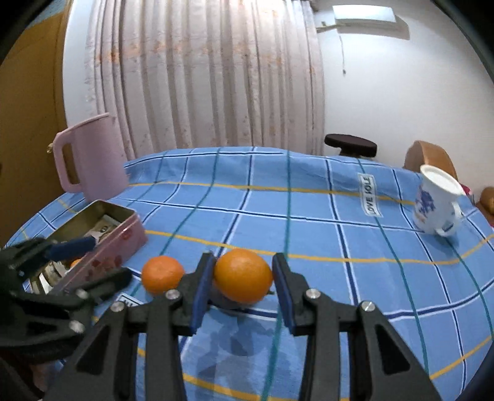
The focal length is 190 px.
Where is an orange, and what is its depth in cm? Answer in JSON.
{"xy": [242, 274], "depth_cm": 10.7}
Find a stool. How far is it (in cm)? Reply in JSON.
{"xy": [354, 146], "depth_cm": 158.1}
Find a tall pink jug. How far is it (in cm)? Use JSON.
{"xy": [96, 148], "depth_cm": 33.6}
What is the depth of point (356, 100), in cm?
172.3
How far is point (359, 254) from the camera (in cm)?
19.8
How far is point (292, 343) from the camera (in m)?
0.125
